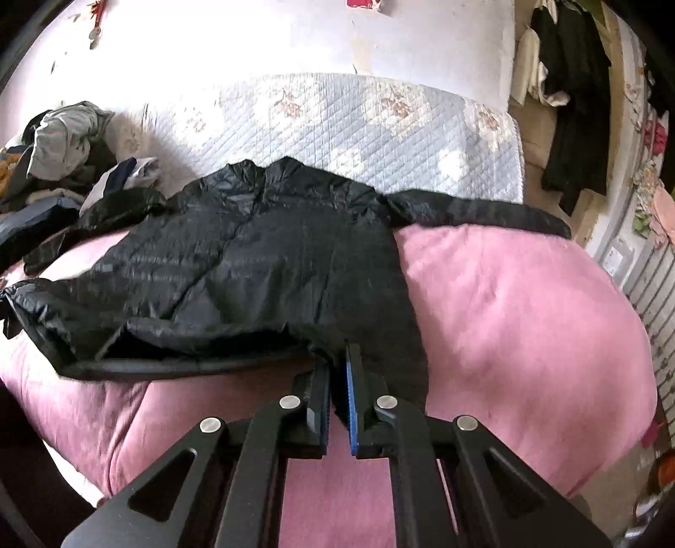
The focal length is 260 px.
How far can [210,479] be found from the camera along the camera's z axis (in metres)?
0.047

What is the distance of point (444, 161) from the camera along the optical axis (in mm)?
604

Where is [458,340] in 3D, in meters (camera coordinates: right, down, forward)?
(0.146, 0.069, 0.284)

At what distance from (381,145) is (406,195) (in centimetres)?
22.4

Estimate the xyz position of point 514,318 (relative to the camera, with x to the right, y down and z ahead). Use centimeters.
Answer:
(23.6, 4.6, 28.6)

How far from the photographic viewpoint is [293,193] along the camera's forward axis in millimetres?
587

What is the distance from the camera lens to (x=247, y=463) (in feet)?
0.165

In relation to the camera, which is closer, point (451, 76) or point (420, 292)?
point (420, 292)

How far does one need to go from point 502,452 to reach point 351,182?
0.639 m

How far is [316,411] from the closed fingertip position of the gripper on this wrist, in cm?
5.4

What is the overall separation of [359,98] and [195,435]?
0.748 m

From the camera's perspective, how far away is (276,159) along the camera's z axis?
0.642m

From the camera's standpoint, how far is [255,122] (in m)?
0.604

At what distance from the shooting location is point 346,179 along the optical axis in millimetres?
616

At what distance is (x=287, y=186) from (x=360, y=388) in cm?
57.8

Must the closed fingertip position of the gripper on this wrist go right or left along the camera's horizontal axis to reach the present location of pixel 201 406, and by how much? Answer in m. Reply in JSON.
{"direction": "left", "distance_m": 0.113}

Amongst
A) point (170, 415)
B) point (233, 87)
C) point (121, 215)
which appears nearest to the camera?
point (170, 415)

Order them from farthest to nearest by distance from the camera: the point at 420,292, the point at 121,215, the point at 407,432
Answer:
the point at 121,215 → the point at 420,292 → the point at 407,432

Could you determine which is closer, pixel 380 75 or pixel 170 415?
pixel 170 415

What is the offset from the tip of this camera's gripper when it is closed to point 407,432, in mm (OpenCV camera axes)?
(19, 6, -66)

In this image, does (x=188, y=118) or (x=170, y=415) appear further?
(x=188, y=118)

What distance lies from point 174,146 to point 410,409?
3.022 ft

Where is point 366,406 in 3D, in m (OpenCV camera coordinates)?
(0.010, 0.041, 0.079)

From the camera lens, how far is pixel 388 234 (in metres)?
0.455

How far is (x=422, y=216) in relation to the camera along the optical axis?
484mm

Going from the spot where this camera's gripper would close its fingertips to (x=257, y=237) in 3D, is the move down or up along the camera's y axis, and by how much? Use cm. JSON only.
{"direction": "up", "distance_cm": 11.5}
